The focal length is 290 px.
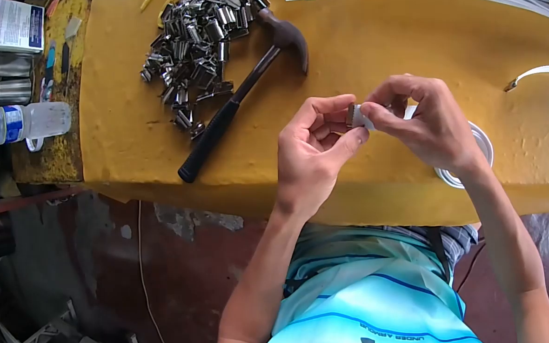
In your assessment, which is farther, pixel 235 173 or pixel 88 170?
pixel 88 170

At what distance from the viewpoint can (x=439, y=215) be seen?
1.206 ft

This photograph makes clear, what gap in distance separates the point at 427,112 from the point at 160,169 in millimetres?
369

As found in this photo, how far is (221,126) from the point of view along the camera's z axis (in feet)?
1.217

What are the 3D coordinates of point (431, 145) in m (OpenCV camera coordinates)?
(0.142, -0.025, 0.233)

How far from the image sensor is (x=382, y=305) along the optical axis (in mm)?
303

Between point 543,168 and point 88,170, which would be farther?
point 88,170

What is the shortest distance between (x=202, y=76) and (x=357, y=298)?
34.2cm

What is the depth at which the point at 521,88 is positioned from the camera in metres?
0.268

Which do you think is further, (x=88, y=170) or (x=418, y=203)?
(x=88, y=170)

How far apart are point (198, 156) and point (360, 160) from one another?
0.212m

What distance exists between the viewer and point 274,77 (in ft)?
1.144

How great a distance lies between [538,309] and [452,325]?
118 mm

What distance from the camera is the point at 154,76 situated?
388mm

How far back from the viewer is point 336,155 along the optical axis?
0.894 ft

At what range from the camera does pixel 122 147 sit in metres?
0.430

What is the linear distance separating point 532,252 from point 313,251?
1.099 feet

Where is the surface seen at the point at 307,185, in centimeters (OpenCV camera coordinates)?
(3.2, 1.4, 27.4)

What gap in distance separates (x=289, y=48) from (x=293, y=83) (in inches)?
1.78

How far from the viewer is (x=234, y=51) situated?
1.170ft

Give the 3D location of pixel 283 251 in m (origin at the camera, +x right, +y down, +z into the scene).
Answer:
(0.009, 0.090, 0.315)
